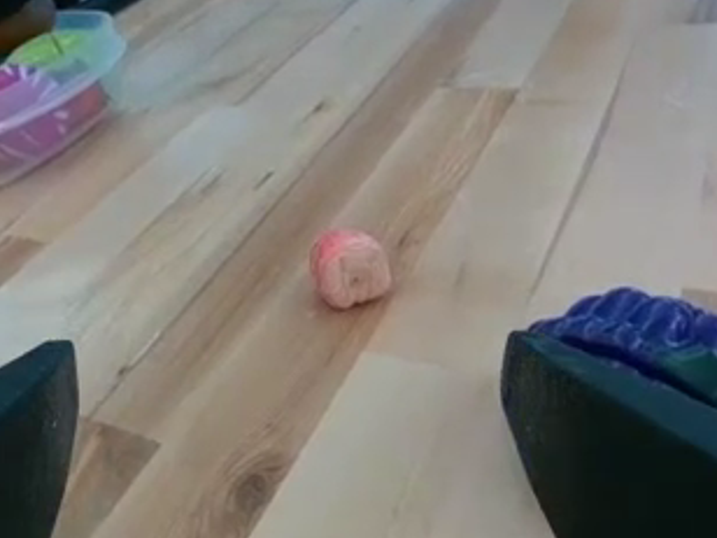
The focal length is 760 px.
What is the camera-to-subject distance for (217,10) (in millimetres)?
612

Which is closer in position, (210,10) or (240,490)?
(240,490)

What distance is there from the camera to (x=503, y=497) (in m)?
0.209

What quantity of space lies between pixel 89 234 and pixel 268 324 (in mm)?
124

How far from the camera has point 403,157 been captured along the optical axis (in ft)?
1.190

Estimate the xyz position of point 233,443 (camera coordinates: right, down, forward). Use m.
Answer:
(-0.039, 0.054, 0.233)

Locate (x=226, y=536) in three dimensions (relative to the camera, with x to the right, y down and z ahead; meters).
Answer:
(-0.036, 0.073, 0.206)

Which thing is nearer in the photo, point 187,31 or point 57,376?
point 57,376

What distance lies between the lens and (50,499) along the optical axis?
0.090 metres

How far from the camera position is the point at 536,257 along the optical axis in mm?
288

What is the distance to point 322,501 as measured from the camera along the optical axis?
0.697ft

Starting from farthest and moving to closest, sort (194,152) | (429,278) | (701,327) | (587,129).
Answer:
(194,152)
(587,129)
(429,278)
(701,327)

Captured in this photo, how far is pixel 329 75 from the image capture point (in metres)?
0.457

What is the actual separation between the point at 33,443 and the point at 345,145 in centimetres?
31.0

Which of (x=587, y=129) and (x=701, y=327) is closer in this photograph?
(x=701, y=327)

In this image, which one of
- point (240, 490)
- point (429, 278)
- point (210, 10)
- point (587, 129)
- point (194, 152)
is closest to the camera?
point (240, 490)

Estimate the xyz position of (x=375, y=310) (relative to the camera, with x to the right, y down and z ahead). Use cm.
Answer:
(0.5, 1.5, 27.5)

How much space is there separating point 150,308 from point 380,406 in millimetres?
108

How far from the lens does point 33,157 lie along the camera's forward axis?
41.2cm

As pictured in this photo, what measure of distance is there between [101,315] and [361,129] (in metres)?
0.170

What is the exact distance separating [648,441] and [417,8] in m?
0.486

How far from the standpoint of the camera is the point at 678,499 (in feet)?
0.257

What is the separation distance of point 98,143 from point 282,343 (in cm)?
23.4
